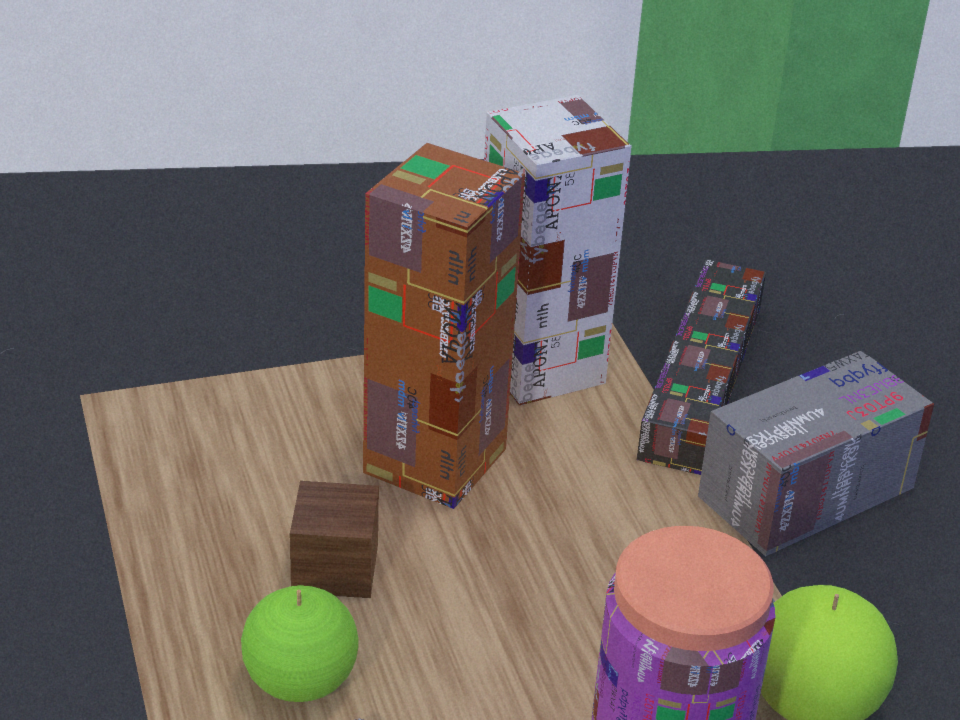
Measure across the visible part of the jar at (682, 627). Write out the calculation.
Actual size ≈ 8.4 cm
Endpoints: (603, 618), (770, 638)
Apparent size = √((770 − 603)² + (638 − 618)²) = 168 px
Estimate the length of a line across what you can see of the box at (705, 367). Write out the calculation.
Actual size ≈ 5.0 cm
Endpoints: (668, 353), (735, 379)
Apparent size = √((735 − 668)² + (379 − 353)²) = 72 px
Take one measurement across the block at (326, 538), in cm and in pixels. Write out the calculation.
Actual size ≈ 5.2 cm
Endpoints: (290, 536), (377, 542)
Apparent size = √((377 − 290)² + (542 − 536)²) = 87 px
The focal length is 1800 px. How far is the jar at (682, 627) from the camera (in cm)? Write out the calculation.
Depth = focal length × actual size / apparent size = 1800 × 8.4 / 168 = 90.0 cm
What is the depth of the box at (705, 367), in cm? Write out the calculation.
Depth = focal length × actual size / apparent size = 1800 × 5.0 / 72 = 125.0 cm
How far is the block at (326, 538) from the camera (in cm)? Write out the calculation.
Depth = focal length × actual size / apparent size = 1800 × 5.2 / 87 = 107.6 cm
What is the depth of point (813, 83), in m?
2.06
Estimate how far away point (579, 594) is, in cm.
111.1
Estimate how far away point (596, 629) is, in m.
1.09
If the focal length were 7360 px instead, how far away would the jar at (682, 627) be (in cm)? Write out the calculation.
Depth = focal length × actual size / apparent size = 7360 × 8.4 / 168 = 368.0 cm
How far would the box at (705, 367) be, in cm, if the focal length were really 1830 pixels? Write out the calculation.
Depth = focal length × actual size / apparent size = 1830 × 5.0 / 72 = 127.1 cm
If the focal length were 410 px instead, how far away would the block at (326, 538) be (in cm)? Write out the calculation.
Depth = focal length × actual size / apparent size = 410 × 5.2 / 87 = 24.5 cm
